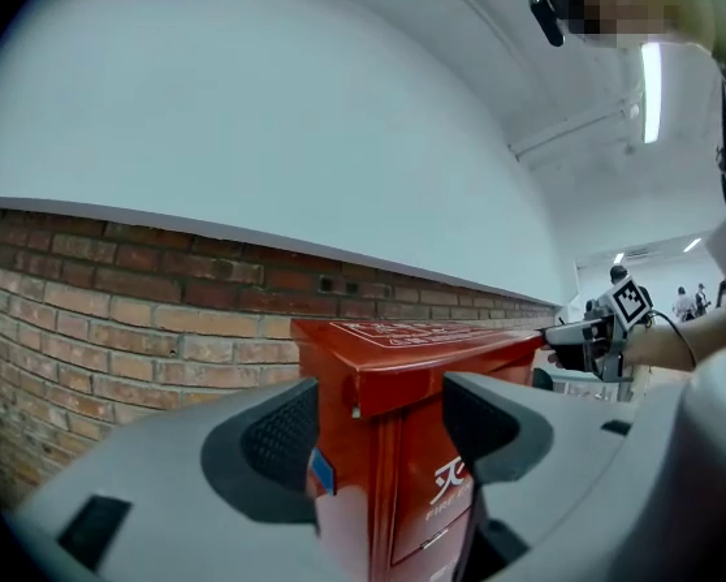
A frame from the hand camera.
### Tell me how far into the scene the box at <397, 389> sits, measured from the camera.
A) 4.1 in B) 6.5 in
A)

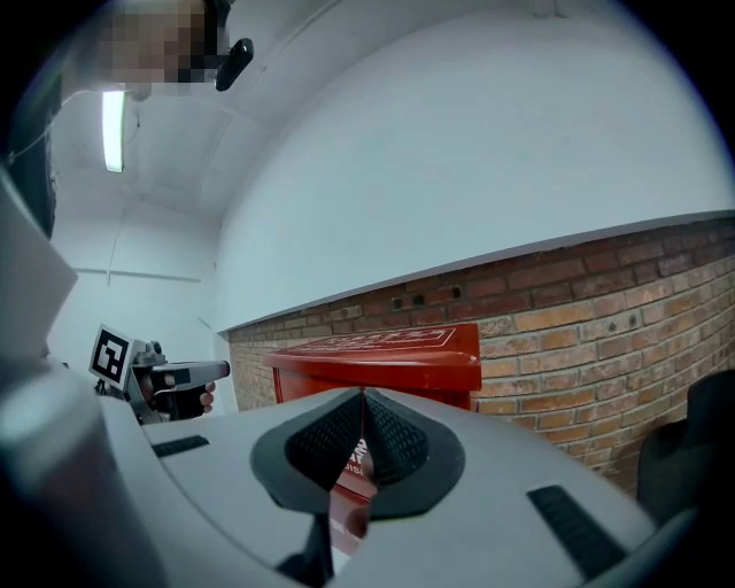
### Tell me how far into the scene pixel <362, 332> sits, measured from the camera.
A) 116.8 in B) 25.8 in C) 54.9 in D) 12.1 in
B)

